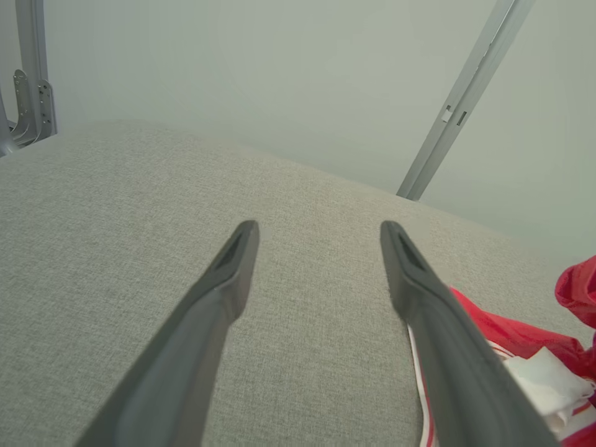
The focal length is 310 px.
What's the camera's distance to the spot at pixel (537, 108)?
About 57.4 cm.

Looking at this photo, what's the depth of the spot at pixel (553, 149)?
About 60.9 cm.

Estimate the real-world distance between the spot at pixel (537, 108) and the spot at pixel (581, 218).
About 31.5 cm.

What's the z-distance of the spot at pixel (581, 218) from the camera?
About 68.2 cm.

